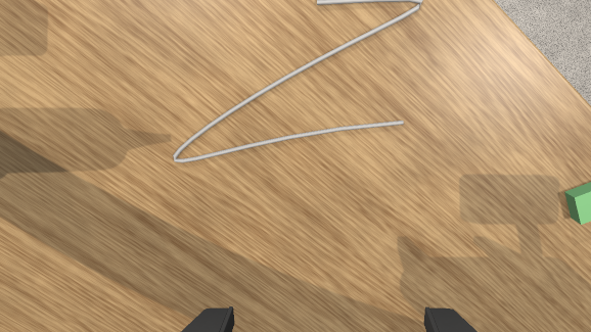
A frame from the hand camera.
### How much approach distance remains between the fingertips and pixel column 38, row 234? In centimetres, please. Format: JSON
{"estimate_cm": 24.8}

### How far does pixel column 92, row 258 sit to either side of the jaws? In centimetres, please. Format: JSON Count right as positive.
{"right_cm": -23.7}

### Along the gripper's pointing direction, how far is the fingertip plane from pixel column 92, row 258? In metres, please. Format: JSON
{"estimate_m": 0.249}

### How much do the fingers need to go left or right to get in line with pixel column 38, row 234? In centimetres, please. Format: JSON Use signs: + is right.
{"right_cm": -28.5}

